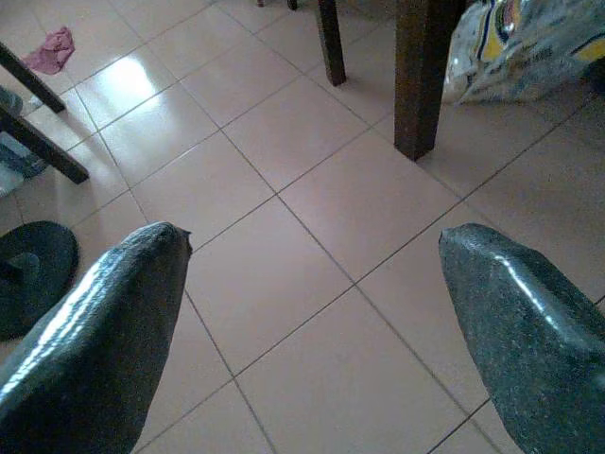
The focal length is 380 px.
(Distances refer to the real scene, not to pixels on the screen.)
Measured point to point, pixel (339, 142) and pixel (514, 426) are 89.4 cm apart.
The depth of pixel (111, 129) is 111.4 cm.
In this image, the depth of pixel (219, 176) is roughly 95.3 cm.
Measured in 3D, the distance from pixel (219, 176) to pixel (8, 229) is 58.8 cm.
